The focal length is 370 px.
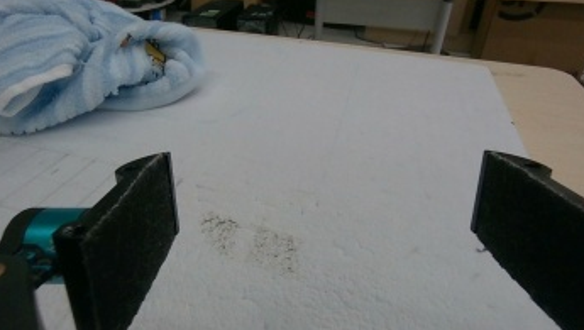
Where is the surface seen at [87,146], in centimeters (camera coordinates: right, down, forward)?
(-12.9, -1.2, 22.9)

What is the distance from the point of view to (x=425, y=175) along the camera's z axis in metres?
0.215

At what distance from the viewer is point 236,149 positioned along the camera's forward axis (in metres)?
0.231

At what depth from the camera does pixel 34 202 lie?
0.185 metres

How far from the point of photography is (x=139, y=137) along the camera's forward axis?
0.781 ft

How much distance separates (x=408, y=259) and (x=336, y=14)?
186.1cm

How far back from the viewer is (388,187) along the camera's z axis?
20.5cm

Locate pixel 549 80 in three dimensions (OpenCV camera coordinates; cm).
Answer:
(27.3, -9.0, 38.9)

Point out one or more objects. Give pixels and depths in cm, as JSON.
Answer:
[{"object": "towel", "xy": [61, 51], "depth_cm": 22.9}]

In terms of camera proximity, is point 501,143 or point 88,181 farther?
point 501,143

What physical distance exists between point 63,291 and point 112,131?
0.132 meters

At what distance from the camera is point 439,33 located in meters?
1.749

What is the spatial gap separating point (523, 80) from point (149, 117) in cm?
37.1

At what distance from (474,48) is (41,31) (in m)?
2.325

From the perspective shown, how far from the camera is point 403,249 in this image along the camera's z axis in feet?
0.554

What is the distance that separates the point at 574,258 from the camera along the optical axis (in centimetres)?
6.8

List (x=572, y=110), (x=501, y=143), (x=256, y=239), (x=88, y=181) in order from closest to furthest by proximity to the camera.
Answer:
(x=256, y=239) → (x=88, y=181) → (x=501, y=143) → (x=572, y=110)

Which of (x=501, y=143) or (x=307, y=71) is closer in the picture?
(x=501, y=143)
